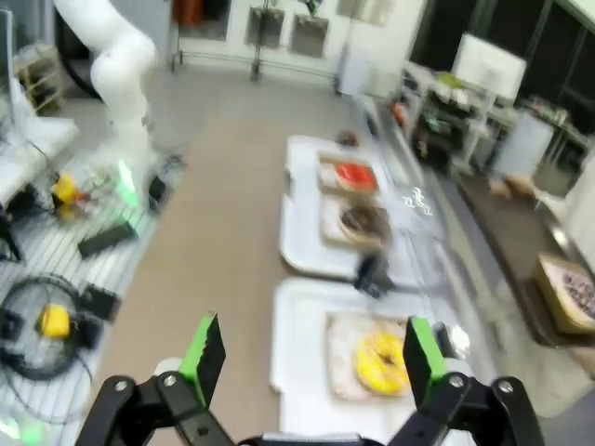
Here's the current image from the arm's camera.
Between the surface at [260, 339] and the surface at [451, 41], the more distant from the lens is the surface at [451, 41].
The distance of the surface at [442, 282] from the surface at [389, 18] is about 3.81 meters.
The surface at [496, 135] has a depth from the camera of 3.08 meters.
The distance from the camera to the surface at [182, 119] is 2.60 meters.
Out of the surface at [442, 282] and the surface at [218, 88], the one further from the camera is the surface at [218, 88].
